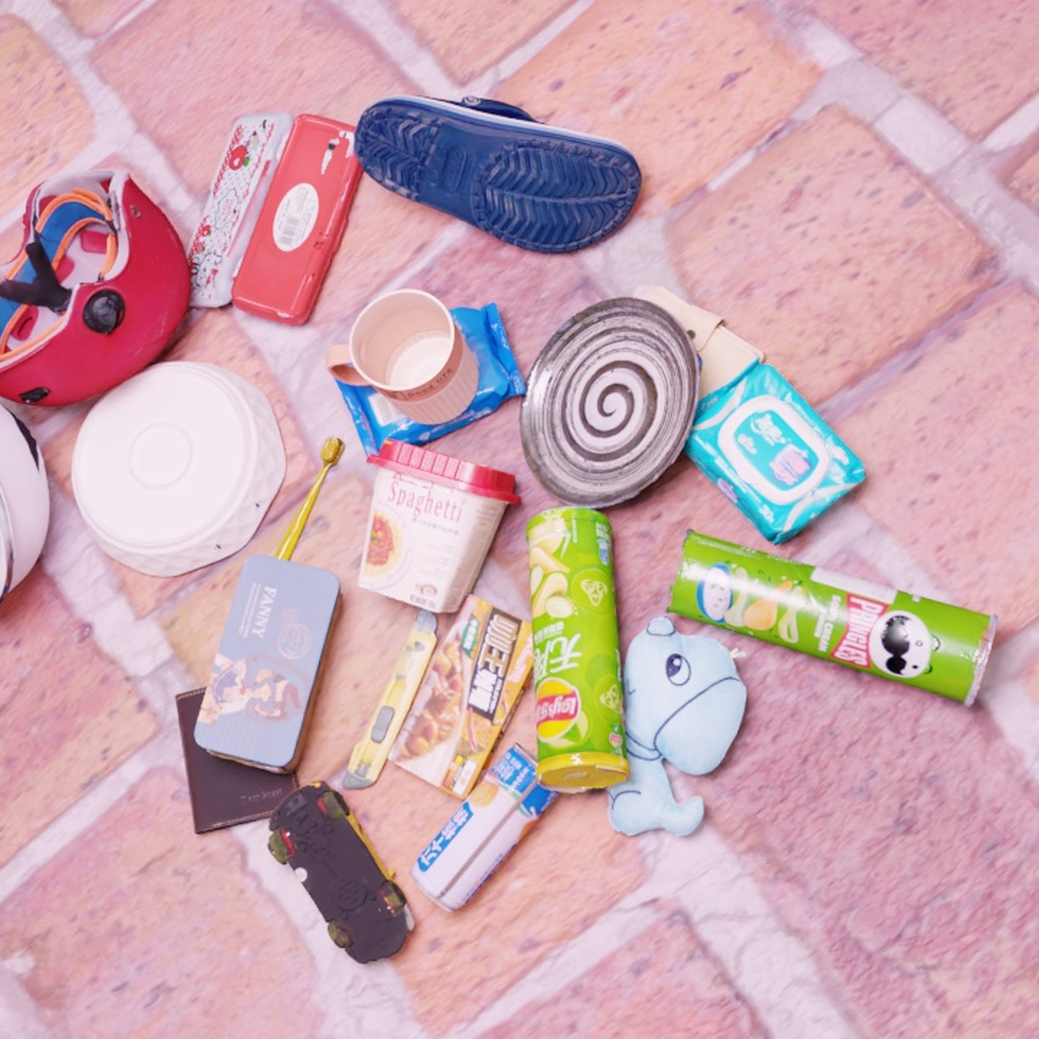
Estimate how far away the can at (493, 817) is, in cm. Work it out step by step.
Opposite edges: (535, 763), (426, 894)
Actual span: about 13.5 cm
Span in the image = sqrt((535 - 426)^2 + (894 - 763)^2) = 170 px
Focal length: about 1320 px
Depth = focal length * actual span / span in the image = 1320 * 13.5 / 170 = 104.8 cm
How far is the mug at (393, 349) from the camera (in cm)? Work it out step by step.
Opposite edges: (354, 323), (477, 390)
Actual span: about 11.4 cm
Span in the image = sqrt((477 - 354)^2 + (390 - 323)^2) = 140 px
Depth = focal length * actual span / span in the image = 1320 * 11.4 / 140 = 107.5 cm
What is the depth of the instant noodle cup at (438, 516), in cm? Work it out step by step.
Opposite edges: (368, 458), (518, 502)
Actual span: about 12.9 cm
Span in the image = sqrt((518 - 368)^2 + (502 - 458)^2) = 156 px
Depth = focal length * actual span / span in the image = 1320 * 12.9 / 156 = 109.2 cm
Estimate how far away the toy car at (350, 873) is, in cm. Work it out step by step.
Opposite edges: (288, 795), (392, 956)
Actual span: about 15.6 cm
Span in the image = sqrt((392 - 288)^2 + (956 - 795)^2) = 192 px
Depth = focal length * actual span / span in the image = 1320 * 15.6 / 192 = 107.2 cm
